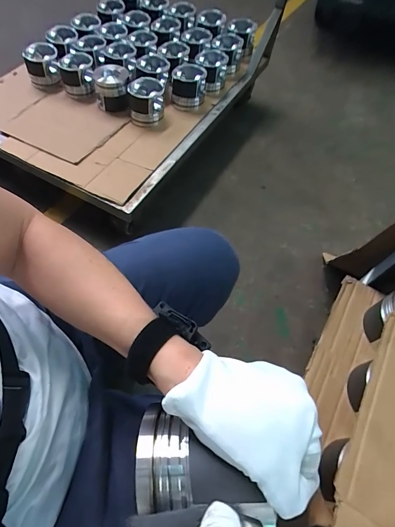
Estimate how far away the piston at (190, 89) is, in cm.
102.6
